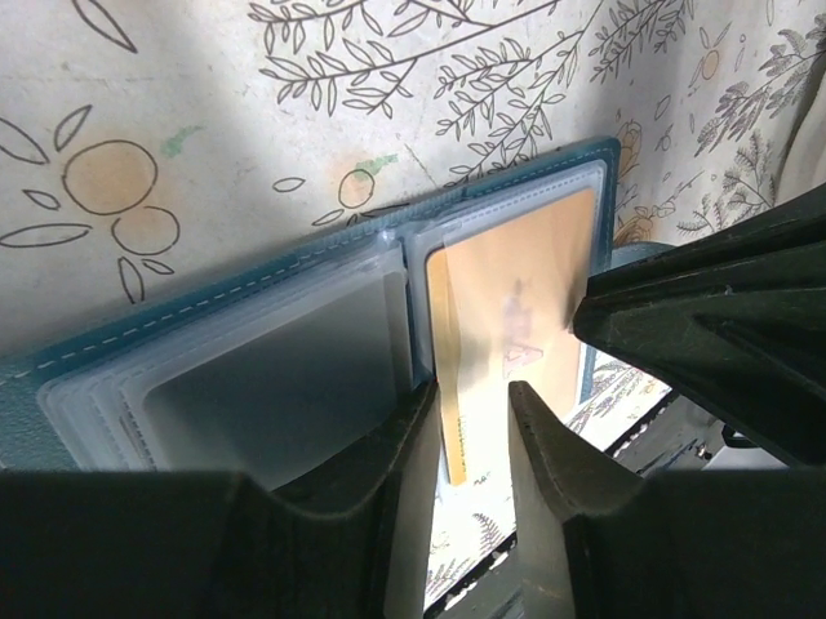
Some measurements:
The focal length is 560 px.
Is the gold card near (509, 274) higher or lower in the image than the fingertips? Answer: higher
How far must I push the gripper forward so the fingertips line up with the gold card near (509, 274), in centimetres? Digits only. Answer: 2.2
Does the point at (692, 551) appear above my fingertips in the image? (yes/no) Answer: no
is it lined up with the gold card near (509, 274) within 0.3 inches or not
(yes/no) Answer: no
